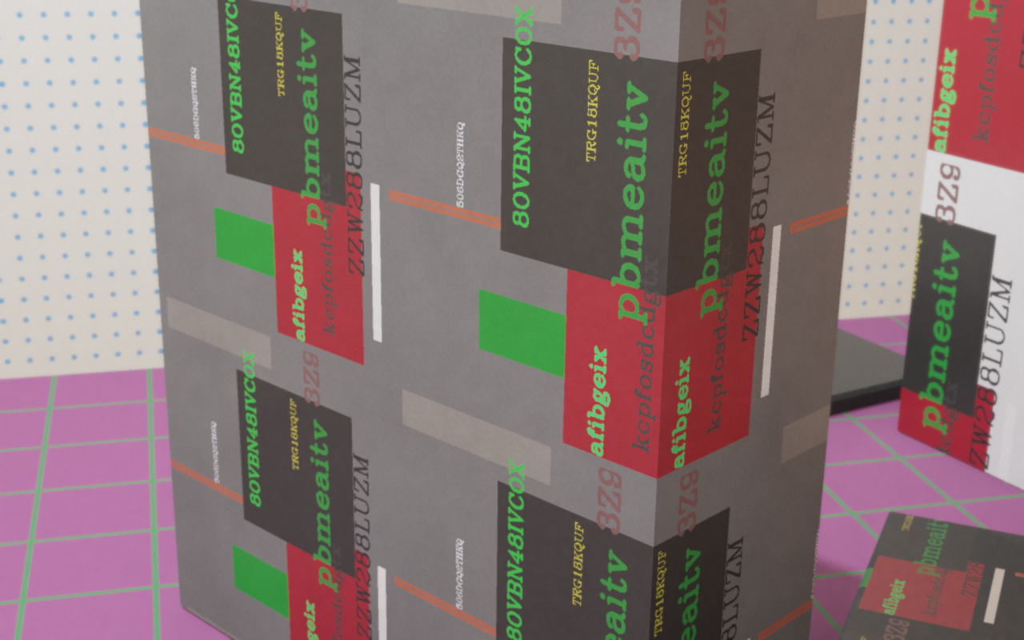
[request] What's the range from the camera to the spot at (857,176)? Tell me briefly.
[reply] 100.7 cm, roughly.
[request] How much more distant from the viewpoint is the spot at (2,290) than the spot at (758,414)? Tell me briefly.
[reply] Close to 59.3 cm.
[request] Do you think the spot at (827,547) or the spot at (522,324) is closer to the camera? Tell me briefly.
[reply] the spot at (522,324)
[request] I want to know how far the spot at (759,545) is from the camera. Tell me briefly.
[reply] The spot at (759,545) sits about 30.9 cm away.
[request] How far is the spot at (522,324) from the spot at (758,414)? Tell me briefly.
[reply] The distance is about 5.2 cm.
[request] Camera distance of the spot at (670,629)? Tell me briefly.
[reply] The spot at (670,629) sits about 29.1 cm away.
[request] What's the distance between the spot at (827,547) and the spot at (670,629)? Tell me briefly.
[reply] I'd say 18.0 cm.
